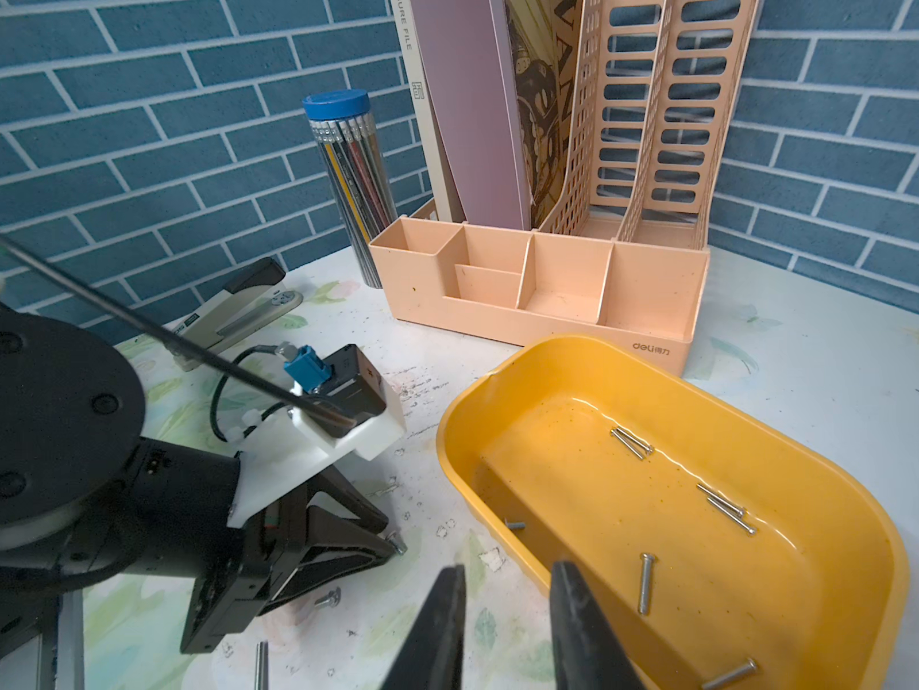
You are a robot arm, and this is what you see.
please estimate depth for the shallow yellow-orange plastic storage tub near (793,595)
Roughly 24.0 centimeters.

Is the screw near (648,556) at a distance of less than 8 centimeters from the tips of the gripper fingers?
No.

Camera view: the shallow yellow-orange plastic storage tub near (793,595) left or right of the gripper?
Right.

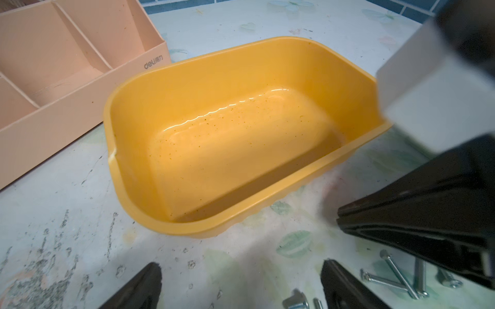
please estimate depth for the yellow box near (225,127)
Roughly 22.0 centimeters.

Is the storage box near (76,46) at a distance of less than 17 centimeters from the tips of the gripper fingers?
No.

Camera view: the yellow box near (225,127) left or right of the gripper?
Left.

